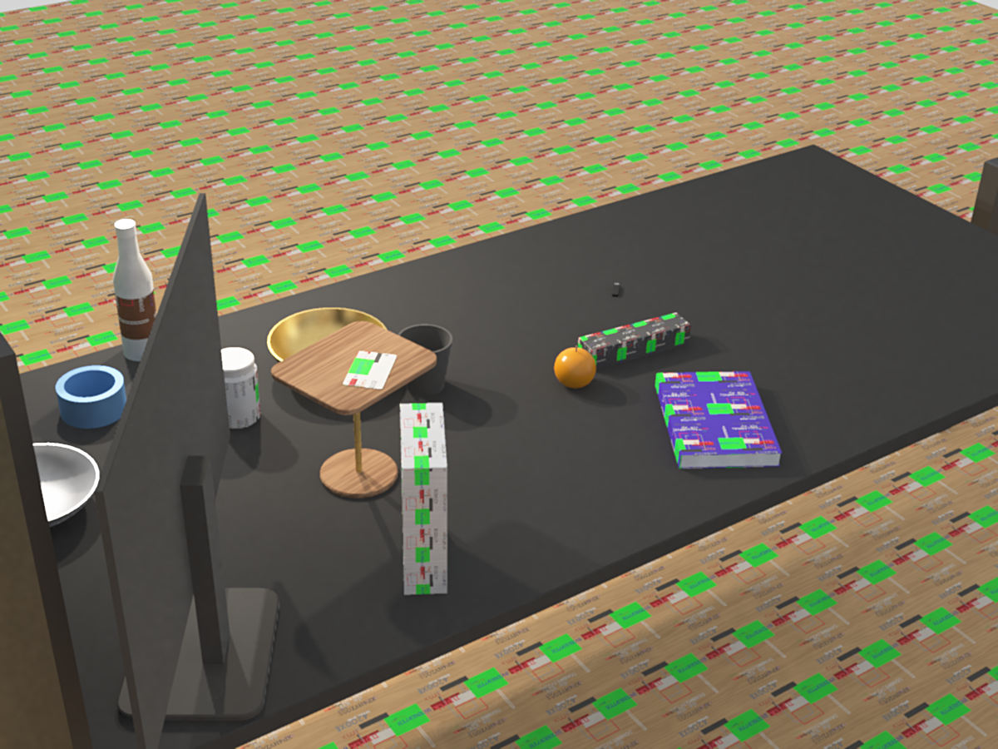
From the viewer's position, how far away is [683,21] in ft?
20.124

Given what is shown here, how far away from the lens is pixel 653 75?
558.6 cm

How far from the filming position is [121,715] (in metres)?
1.625

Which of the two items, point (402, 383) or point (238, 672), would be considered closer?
point (238, 672)

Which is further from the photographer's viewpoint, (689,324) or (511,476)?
(689,324)

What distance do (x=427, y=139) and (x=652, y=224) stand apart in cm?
243.5

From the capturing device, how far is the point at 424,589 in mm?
1809

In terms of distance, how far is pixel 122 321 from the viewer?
7.306 ft

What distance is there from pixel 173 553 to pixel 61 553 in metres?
0.422

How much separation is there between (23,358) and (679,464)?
2299 mm

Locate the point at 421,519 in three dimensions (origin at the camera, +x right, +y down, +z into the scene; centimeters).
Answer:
(-9.7, 18.0, 174.5)

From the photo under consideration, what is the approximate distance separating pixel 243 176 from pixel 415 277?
2.380 meters

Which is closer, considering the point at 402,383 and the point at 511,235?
the point at 402,383

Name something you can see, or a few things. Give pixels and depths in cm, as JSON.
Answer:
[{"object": "monitor", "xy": [180, 522], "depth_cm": 154.9}, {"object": "jar", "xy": [240, 387], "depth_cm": 206.6}]

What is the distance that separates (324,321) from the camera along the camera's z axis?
7.531 feet

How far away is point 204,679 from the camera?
1.665 m

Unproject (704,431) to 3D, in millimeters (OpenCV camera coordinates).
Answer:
(306, 85, 2090)

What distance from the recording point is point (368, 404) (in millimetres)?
1842
